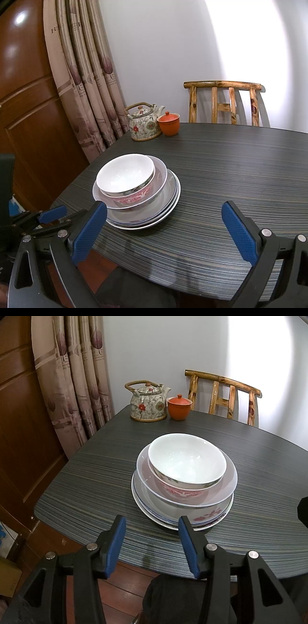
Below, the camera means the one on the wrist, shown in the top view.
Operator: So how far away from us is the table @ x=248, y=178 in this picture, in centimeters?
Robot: 29.2 centimeters.
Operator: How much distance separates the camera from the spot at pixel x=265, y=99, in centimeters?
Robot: 53.7 centimeters.
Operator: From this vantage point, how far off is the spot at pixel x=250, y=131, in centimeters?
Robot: 46.2 centimeters.
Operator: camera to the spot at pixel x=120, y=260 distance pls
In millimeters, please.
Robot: 207 millimeters.
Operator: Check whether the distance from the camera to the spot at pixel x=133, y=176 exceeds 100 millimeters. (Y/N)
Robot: Y.
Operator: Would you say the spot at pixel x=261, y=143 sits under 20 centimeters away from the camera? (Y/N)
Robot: N.
